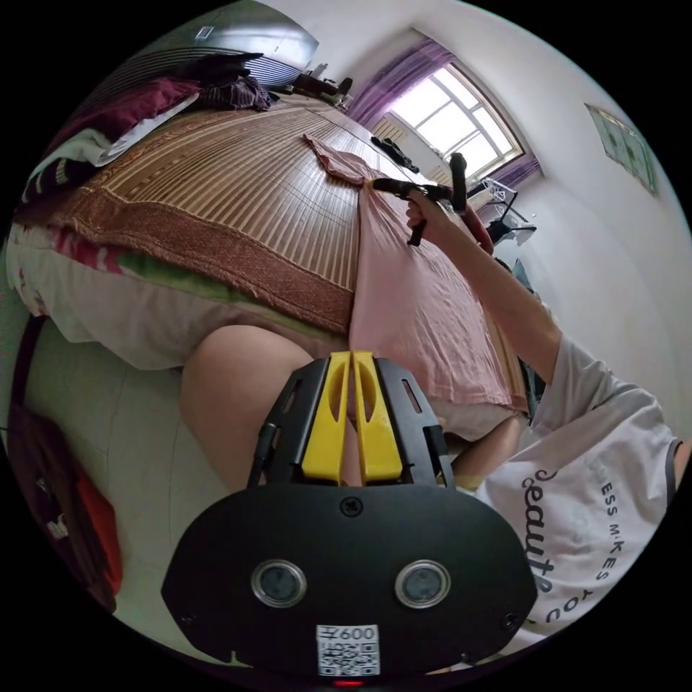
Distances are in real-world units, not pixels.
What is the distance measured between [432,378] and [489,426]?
66.6cm

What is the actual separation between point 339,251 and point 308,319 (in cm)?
19.3

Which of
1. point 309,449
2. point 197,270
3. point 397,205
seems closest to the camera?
point 309,449

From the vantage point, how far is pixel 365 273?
0.403 metres

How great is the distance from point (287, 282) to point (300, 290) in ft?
0.076

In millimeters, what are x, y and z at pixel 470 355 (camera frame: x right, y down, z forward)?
(425, 7, 646)

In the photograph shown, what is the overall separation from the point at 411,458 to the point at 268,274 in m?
0.291

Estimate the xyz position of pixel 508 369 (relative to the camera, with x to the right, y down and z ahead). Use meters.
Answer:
(0.943, 0.093, 0.990)

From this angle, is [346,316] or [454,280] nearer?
[346,316]

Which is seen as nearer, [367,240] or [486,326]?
[367,240]

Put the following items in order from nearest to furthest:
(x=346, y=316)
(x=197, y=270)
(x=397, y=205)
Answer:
(x=197, y=270) < (x=346, y=316) < (x=397, y=205)

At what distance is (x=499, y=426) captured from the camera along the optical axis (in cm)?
87.6

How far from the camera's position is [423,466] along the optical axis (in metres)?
0.062

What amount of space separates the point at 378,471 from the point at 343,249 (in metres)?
0.434

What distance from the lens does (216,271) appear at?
21.7 centimetres

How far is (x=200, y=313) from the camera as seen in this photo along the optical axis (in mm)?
236

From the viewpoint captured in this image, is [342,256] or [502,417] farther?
[502,417]

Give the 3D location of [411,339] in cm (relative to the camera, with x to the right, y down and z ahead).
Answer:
(13.6, -3.1, 43.4)

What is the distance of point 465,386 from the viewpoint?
56.7cm

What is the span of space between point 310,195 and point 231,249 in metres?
0.302

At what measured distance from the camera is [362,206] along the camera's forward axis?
53.2 cm

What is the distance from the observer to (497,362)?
0.840m

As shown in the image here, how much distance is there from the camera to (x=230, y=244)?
0.772ft
